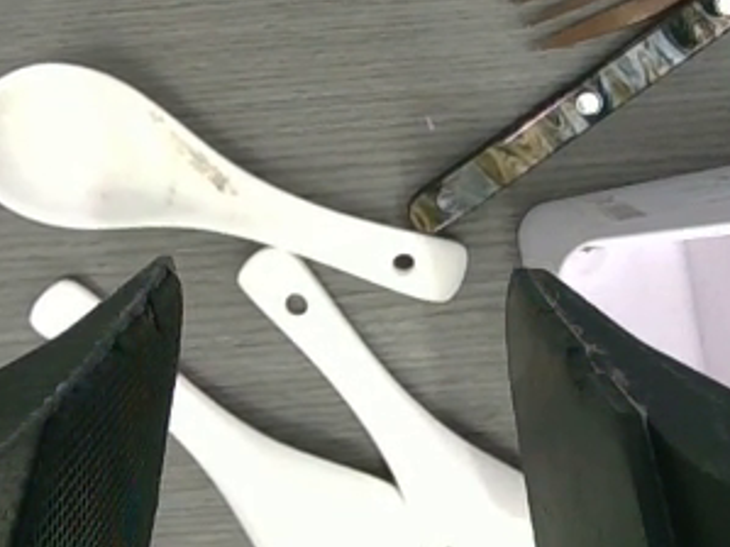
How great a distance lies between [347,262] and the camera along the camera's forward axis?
0.871 feet

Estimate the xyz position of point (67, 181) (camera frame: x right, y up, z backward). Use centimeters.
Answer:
(-8.0, 2.5, -25.6)

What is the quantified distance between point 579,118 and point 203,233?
0.358 ft

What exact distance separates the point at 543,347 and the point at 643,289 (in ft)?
0.522

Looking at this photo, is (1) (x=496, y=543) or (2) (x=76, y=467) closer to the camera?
(2) (x=76, y=467)

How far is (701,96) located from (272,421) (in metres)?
0.153

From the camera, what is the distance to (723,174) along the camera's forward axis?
0.249 meters

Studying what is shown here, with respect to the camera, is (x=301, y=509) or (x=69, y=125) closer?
(x=69, y=125)

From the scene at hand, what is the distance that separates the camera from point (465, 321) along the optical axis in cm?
27.7

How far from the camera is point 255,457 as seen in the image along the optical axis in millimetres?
274

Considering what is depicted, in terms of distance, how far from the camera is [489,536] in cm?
27.2

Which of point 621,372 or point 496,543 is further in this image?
point 496,543

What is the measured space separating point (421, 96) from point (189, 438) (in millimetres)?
116

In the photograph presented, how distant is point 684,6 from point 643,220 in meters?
0.078

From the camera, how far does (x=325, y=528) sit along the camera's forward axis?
27.6 cm

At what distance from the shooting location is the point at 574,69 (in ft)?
0.858

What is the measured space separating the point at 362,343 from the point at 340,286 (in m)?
0.017

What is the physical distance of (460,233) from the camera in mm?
272

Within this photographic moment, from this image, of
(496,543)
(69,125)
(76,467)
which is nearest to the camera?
(76,467)

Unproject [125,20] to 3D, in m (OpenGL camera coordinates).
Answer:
(-0.066, 0.070, -0.261)

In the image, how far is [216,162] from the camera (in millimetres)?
260

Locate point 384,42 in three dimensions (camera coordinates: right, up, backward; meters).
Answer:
(0.005, 0.064, -0.261)

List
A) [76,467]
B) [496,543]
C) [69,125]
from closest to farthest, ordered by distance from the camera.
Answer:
[76,467] < [69,125] < [496,543]
